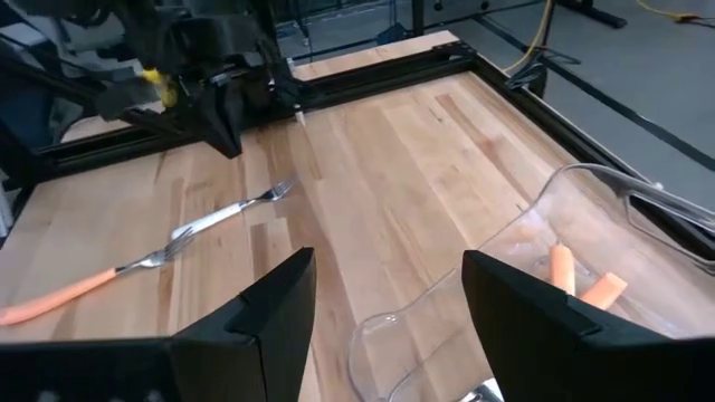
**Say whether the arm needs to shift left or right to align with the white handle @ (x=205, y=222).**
left

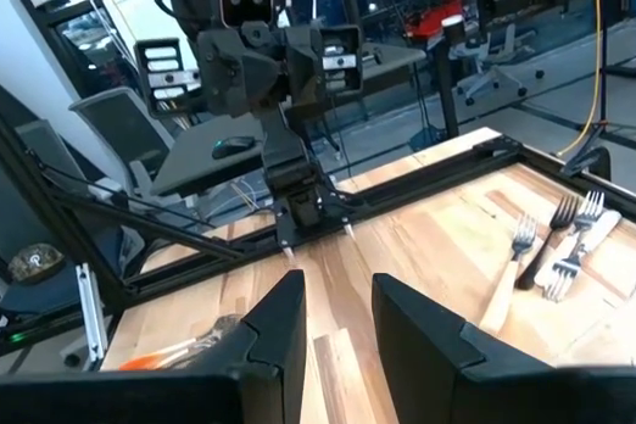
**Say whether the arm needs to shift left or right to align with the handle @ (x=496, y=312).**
right

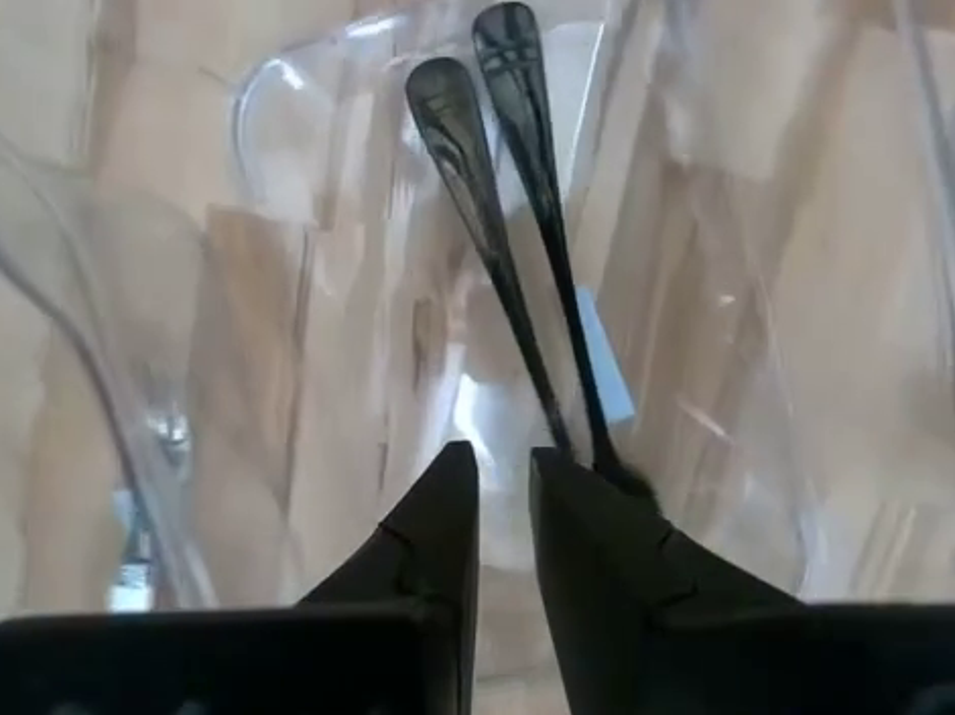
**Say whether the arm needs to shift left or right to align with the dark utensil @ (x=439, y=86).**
left

